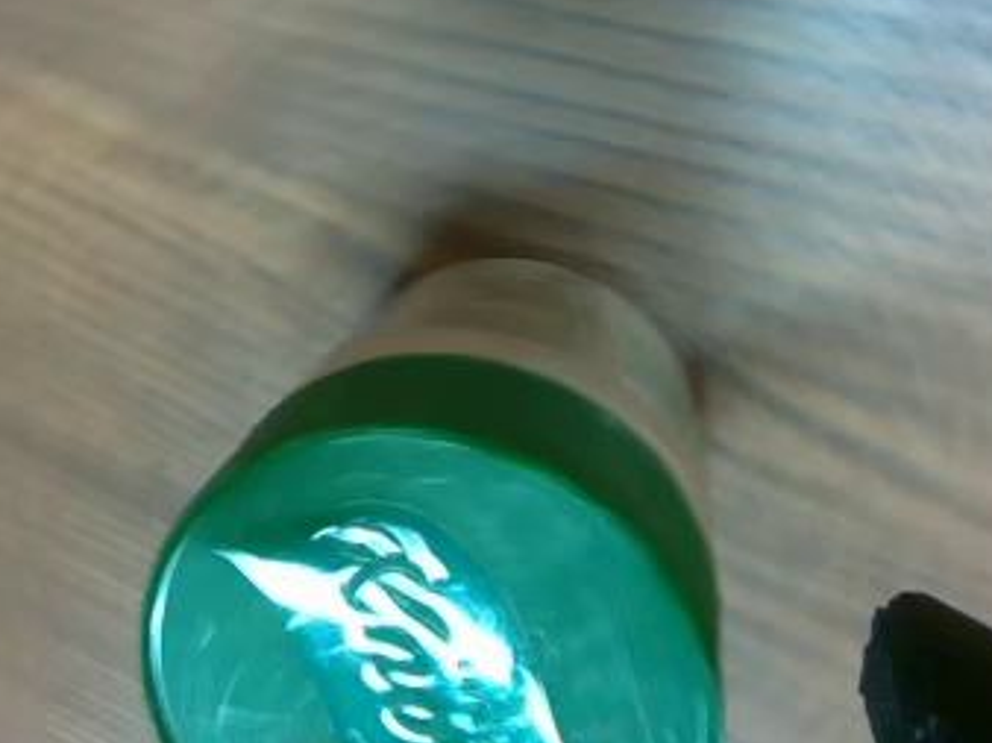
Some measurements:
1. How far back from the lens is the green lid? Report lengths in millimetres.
101
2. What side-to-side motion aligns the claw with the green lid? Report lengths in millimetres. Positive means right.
+2
